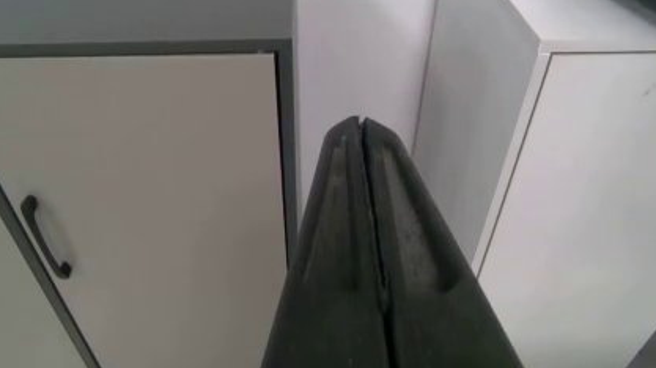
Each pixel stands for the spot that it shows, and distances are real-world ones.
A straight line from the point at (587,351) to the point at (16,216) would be 27.0 inches long.
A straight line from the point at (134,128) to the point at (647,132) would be 16.7 inches long.
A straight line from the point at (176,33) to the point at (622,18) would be 13.5 inches long.
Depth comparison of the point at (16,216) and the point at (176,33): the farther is the point at (16,216).
